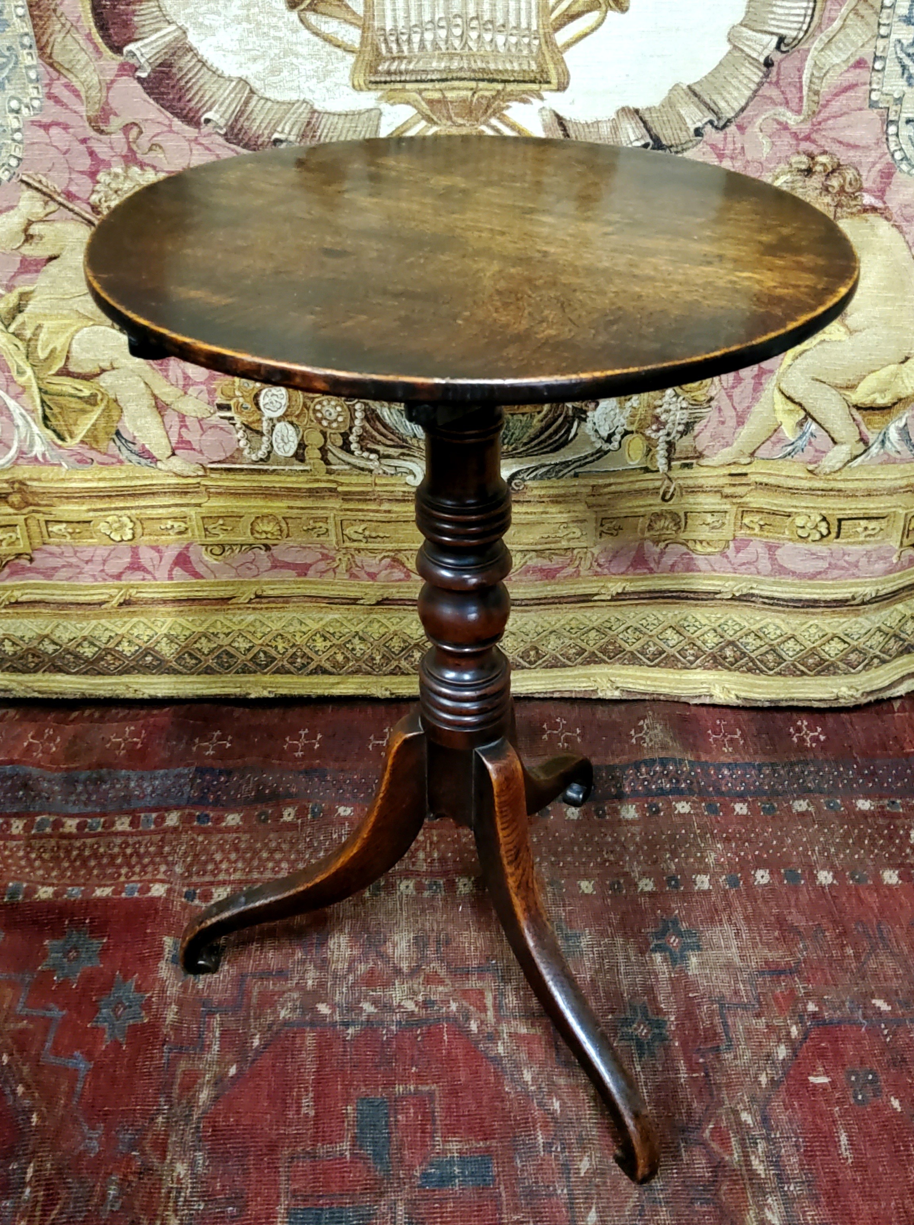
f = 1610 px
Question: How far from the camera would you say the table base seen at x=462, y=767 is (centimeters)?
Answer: The camera is 142.5 centimeters from the table base seen at x=462, y=767.

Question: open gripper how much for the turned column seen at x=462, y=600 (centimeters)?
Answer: Roughly 7.3 centimeters.

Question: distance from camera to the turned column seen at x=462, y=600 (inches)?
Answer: About 52.8 inches.

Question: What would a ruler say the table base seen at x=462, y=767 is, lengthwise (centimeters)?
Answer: Estimated 69.2 centimeters.

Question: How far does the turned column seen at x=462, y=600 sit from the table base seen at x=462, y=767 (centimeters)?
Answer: About 16.9 centimeters, straight-line.

